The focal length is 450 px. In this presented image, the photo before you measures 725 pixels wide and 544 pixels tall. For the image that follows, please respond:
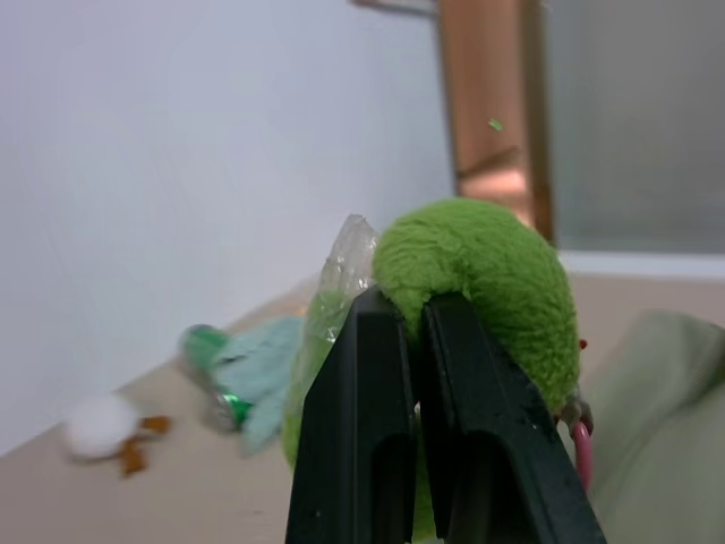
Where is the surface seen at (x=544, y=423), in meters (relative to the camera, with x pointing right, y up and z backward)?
(0.025, -0.021, -0.061)

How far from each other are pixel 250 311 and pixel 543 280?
0.686 m

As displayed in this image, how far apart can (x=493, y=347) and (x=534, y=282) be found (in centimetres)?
2.4

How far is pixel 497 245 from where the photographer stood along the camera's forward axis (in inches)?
3.48

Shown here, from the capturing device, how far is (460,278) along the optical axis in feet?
0.281

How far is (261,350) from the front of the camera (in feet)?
1.496

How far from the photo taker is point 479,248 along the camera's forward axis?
0.088m

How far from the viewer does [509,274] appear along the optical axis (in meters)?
0.086

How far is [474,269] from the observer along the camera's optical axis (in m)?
0.086

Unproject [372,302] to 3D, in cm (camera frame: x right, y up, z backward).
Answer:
(0.2, -0.5, -8.1)

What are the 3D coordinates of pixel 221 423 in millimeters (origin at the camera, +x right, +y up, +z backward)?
(-143, -153, -450)

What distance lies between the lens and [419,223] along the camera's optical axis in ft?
0.300

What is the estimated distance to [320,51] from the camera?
2.722 feet

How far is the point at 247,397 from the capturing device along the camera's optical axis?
0.419 m

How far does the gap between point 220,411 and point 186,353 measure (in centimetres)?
13.9

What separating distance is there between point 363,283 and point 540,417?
0.053m

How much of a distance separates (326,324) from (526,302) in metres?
0.050
